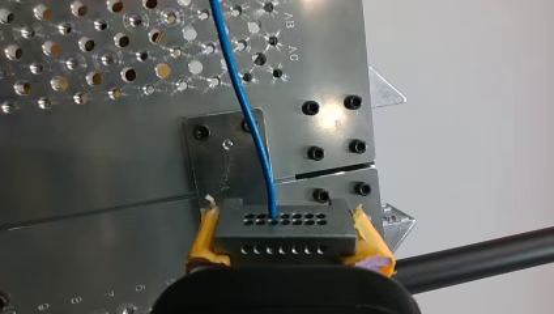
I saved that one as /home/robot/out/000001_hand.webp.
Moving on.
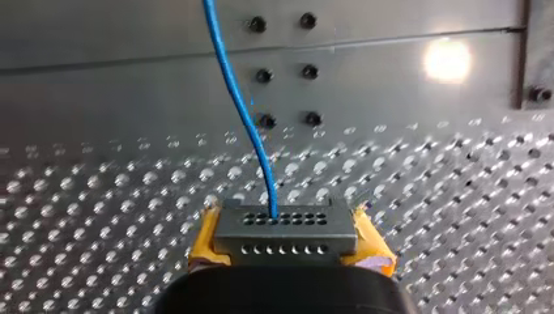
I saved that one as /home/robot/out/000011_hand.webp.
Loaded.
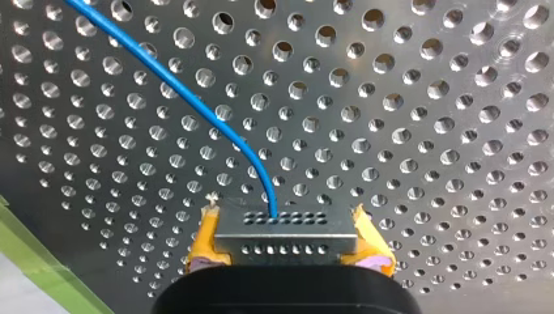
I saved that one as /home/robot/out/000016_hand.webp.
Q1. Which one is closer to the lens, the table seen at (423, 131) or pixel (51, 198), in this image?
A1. table seen at (423, 131)

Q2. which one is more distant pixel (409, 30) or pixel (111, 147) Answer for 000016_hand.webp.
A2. pixel (111, 147)

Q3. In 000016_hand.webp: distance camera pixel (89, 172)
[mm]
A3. 236

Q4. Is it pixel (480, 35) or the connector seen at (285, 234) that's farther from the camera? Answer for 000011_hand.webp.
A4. pixel (480, 35)

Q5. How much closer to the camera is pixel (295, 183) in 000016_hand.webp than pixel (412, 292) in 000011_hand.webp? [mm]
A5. 70

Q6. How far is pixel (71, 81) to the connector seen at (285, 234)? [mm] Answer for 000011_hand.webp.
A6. 209

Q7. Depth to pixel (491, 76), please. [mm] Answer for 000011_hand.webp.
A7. 247

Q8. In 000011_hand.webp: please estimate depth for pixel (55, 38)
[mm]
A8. 251

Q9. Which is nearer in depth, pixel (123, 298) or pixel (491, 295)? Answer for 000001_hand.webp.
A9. pixel (123, 298)

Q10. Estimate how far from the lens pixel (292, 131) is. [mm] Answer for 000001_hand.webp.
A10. 260

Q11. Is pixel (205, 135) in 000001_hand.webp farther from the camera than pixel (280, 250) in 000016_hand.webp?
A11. yes

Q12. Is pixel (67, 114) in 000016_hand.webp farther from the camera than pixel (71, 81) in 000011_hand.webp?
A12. no

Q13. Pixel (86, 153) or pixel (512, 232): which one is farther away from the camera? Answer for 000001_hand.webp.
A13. pixel (512, 232)

